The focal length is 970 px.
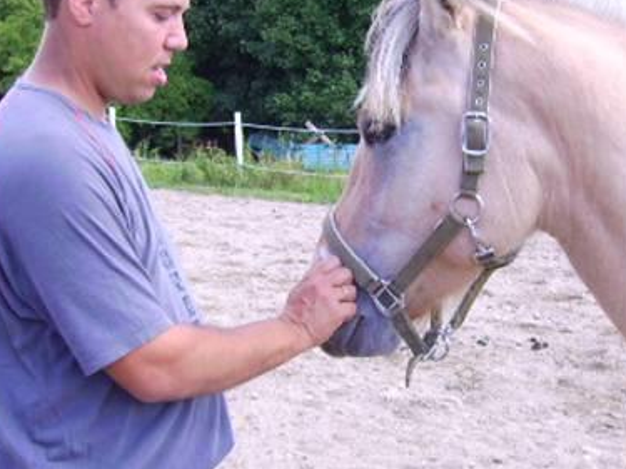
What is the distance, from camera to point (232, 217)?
11.8 m

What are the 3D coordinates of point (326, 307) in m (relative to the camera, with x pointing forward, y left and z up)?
(1.74, -0.02, -0.13)

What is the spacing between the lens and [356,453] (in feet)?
14.3

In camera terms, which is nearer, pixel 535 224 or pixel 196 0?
pixel 535 224

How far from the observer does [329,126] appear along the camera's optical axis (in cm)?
2459

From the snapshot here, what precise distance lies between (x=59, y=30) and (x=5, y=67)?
31796 millimetres

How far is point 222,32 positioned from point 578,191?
27.1m

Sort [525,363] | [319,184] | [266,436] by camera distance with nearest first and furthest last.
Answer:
1. [266,436]
2. [525,363]
3. [319,184]

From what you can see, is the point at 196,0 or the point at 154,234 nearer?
the point at 154,234

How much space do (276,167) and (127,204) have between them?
15.3m

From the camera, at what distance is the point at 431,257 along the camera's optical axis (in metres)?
1.82

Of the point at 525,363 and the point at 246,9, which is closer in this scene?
the point at 525,363

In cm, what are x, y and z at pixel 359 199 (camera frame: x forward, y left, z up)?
(186, -9, 7)

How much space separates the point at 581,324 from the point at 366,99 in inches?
200

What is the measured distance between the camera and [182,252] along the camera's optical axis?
8.99 meters

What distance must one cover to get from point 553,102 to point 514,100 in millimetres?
70

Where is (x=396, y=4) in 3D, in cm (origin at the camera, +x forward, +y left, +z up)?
(186, -16, 44)

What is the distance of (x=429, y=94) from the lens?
179 cm

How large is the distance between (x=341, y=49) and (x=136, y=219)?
80.0ft

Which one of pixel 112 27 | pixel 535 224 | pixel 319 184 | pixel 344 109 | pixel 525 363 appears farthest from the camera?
pixel 344 109

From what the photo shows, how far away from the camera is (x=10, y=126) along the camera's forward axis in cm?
151

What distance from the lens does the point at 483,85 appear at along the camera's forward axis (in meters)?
1.75

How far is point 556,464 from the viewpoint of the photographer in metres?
4.19
